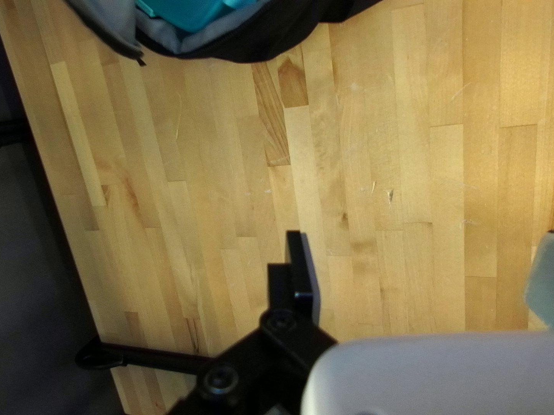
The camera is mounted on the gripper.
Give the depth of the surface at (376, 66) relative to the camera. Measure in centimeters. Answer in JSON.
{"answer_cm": 38.4}
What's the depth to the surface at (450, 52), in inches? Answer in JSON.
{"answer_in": 14.1}
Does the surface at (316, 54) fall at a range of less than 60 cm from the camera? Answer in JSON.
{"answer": true}
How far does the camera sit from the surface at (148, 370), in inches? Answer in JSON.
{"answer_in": 26.3}
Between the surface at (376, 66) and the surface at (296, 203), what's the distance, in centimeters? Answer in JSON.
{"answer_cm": 16.5}
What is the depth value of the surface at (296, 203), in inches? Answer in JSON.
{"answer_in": 18.1}
